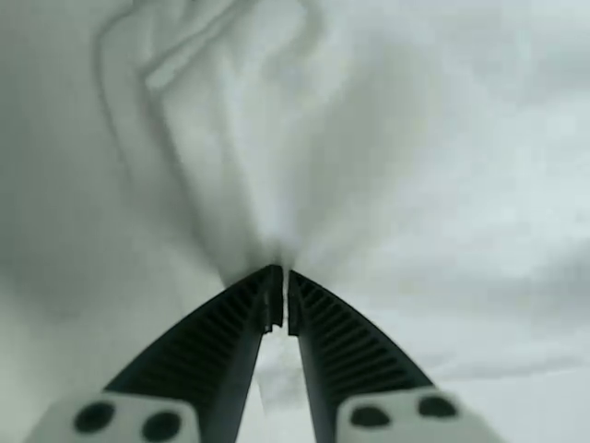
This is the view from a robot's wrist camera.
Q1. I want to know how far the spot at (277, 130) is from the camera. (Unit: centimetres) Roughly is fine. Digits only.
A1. 11

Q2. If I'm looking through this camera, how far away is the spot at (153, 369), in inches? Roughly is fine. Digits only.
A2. 3

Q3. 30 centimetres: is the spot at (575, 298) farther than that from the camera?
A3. no

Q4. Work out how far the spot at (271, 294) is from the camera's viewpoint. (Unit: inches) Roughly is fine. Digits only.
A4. 5

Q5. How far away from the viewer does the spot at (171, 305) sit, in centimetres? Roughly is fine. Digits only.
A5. 13

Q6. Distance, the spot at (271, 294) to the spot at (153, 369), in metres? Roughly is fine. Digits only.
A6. 0.04

